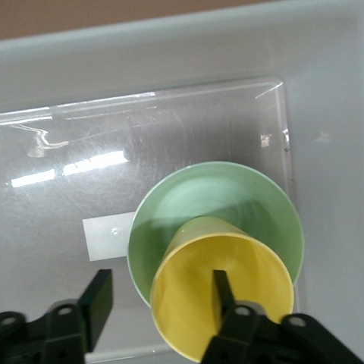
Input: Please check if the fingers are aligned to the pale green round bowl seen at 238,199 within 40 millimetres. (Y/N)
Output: N.
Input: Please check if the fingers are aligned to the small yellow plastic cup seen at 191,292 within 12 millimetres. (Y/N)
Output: N.
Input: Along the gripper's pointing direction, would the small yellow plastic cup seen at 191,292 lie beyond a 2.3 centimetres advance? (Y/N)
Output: Y.
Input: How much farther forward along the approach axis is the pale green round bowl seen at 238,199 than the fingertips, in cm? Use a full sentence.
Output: The approach depth from the fingertips to the pale green round bowl seen at 238,199 is about 8.1 centimetres.
